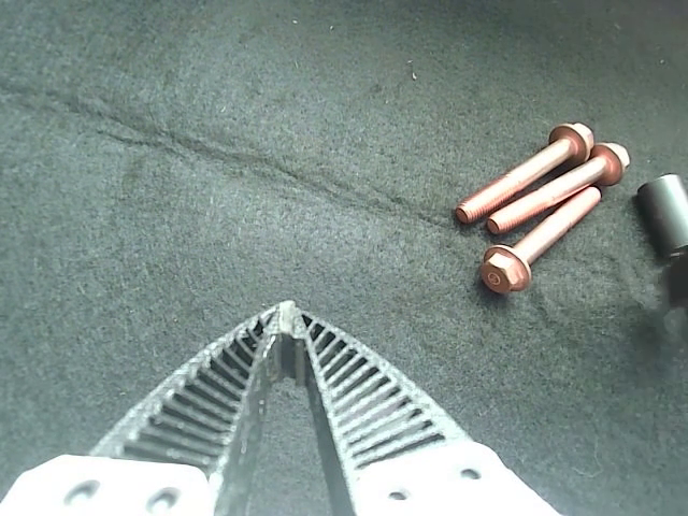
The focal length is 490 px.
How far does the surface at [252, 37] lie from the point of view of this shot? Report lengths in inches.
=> About 8.3 in.
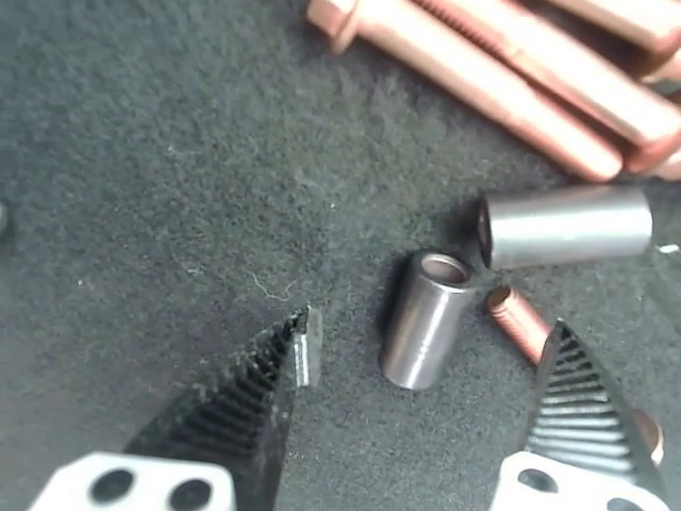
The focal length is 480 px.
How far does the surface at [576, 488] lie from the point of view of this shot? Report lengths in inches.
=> About 2.8 in.
